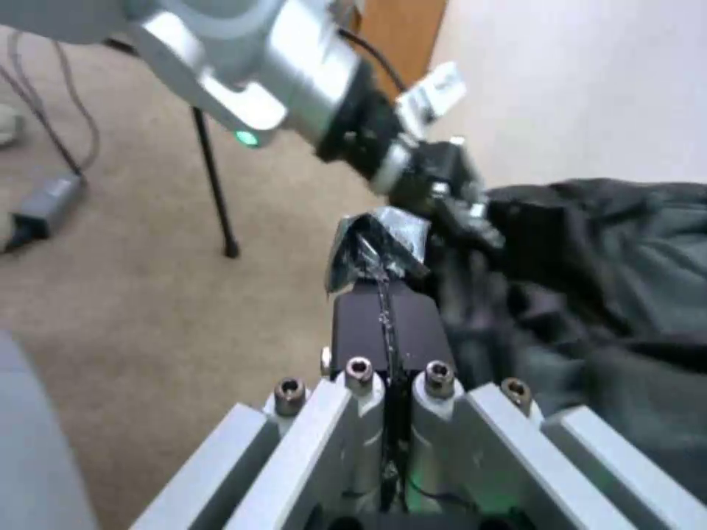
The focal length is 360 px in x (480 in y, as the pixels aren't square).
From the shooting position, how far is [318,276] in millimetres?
804

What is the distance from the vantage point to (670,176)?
539 mm
